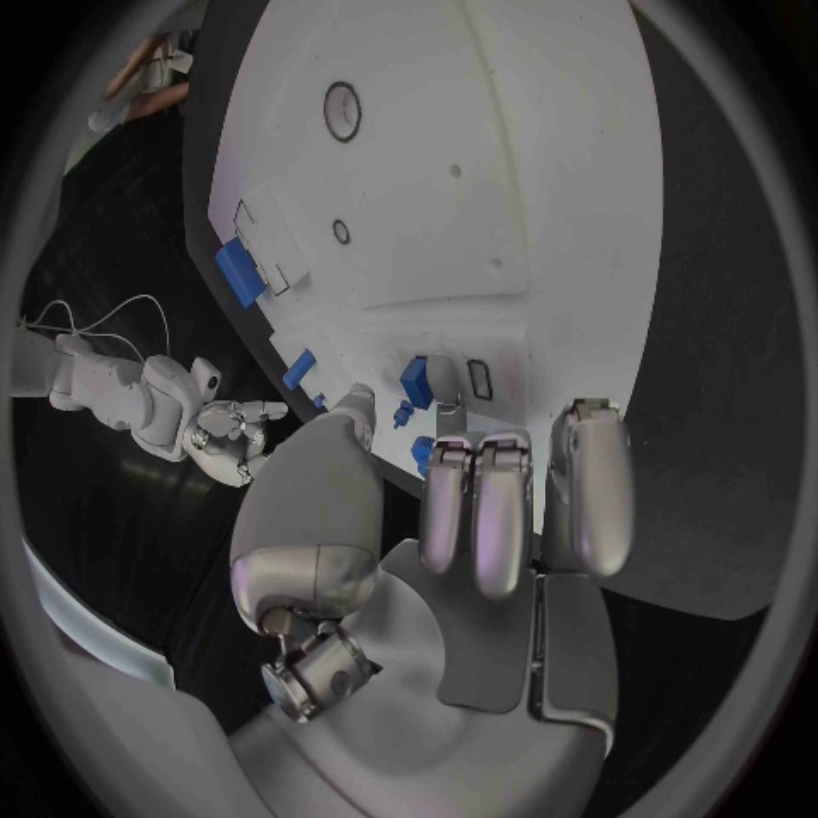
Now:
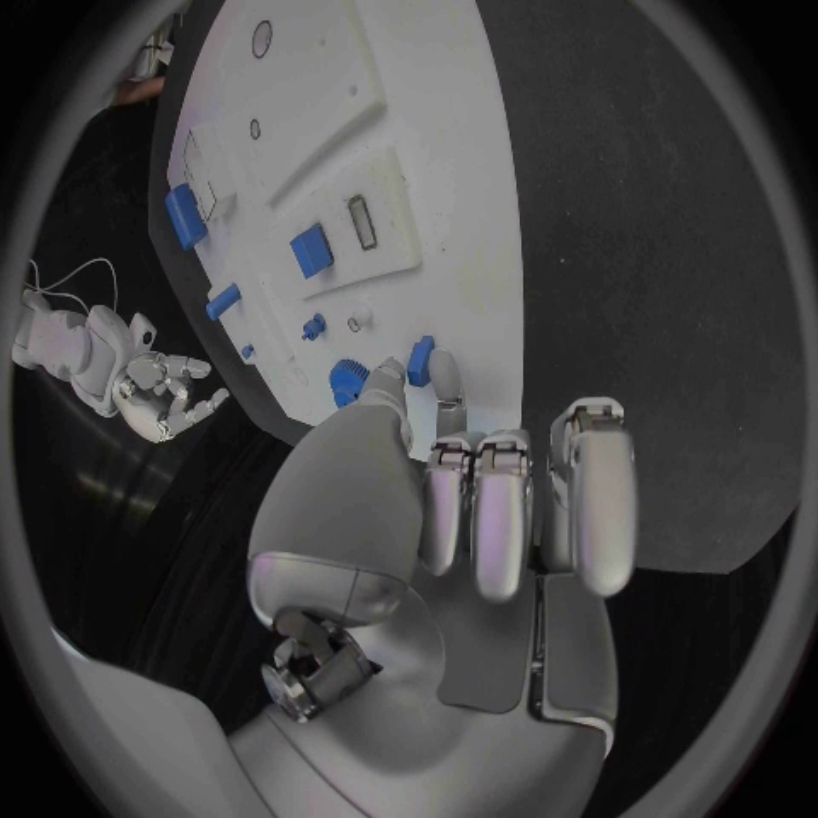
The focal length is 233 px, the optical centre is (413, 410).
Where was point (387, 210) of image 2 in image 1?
[505, 376]
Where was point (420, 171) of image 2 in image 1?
[541, 348]
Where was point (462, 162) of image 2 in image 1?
[583, 357]
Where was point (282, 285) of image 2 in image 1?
[367, 369]
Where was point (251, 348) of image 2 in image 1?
[322, 397]
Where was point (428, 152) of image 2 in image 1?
[554, 337]
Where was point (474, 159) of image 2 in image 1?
[595, 358]
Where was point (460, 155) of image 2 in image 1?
[583, 351]
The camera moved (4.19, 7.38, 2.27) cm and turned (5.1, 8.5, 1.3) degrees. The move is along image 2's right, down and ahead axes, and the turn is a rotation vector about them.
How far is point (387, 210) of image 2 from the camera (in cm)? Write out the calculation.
Match in image 1: (505, 376)
Lens distortion: too large to triangulate
Depth ~ 9.7 cm
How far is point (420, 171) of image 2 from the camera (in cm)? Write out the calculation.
Match in image 1: (541, 348)
Lens distortion: too large to triangulate
Depth ~ 8.6 cm
